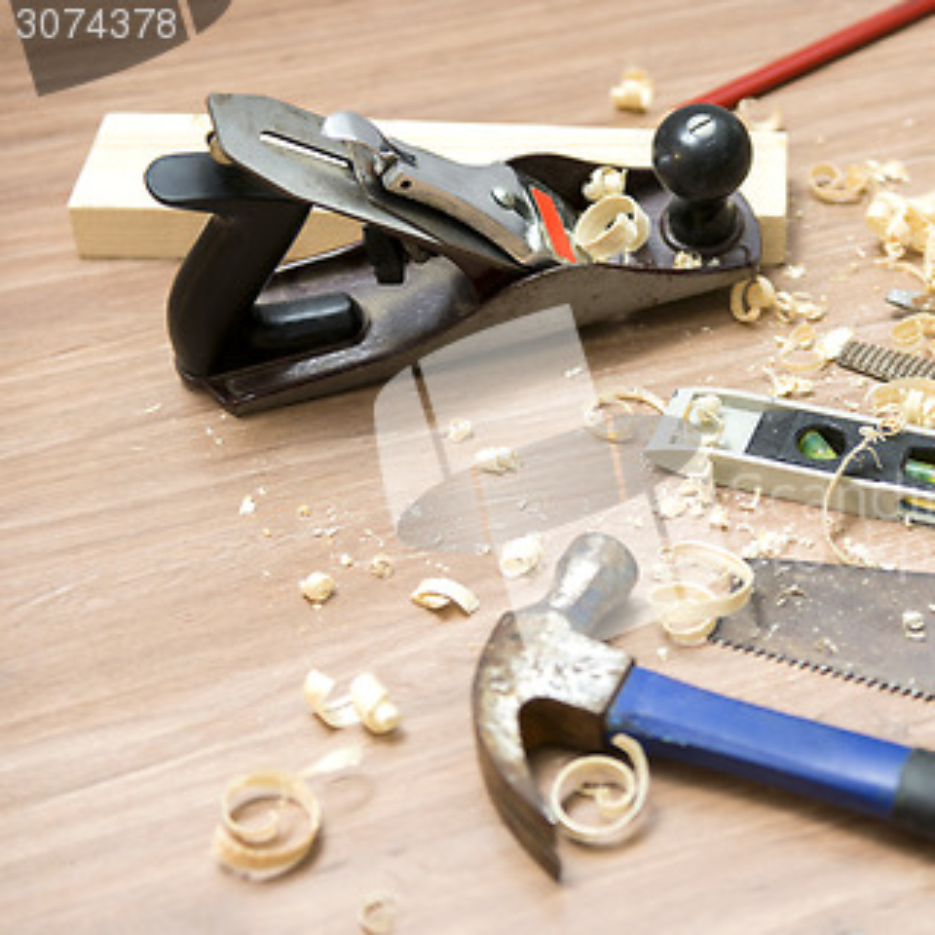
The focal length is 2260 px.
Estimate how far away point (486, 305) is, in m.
0.850
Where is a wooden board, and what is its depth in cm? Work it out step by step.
Pixel: (173, 235)
Endpoints: (74, 188), (781, 165)
Apparent span = √((781 - 74)² + (188 - 165)²) = 707 px
Real span ≈ 28.9 cm
Depth = focal length × real span / apparent span = 2260 × 28.9 / 707 = 92.4 cm
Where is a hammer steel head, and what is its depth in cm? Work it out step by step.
Pixel: (550, 685)
Endpoints: (506, 822), (597, 536)
Apparent span = √((597 - 506)² + (822 - 536)²) = 300 px
Real span ≈ 9.8 cm
Depth = focal length × real span / apparent span = 2260 × 9.8 / 300 = 73.8 cm
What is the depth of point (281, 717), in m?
0.762
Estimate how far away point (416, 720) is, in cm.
76.2
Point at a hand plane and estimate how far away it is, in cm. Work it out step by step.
Pixel: (422, 246)
Endpoints: (182, 270), (749, 211)
Apparent span = √((749 - 182)² + (270 - 211)²) = 570 px
Real span ≈ 21.4 cm
Depth = focal length × real span / apparent span = 2260 × 21.4 / 570 = 84.8 cm
